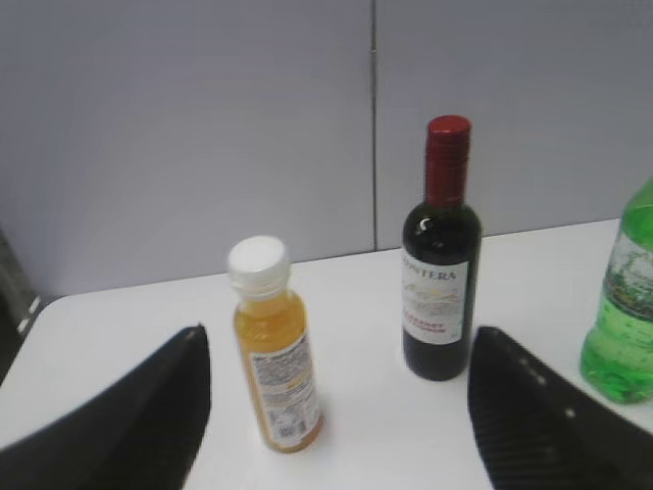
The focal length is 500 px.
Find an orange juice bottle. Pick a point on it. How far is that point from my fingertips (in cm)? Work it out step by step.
Where the fingertips would meet: pixel (338, 366), depth ~ 12.0 cm
Orange juice bottle: pixel (270, 316), depth ~ 30.5 cm
Forward = object depth - fingertip depth = 30.5 - 12.0 = 18.5 cm
Right of the fingertips ~ -3.8 cm
Down from the fingertips ~ 2.0 cm
Straight-line distance = sqrt(forward**2 + right**2 + down**2) = sqrt(18.5**2 + (-3.8)**2 + 2.0**2) = 19.0 cm
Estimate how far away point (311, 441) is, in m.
0.392
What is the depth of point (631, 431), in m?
0.076
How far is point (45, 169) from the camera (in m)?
0.489
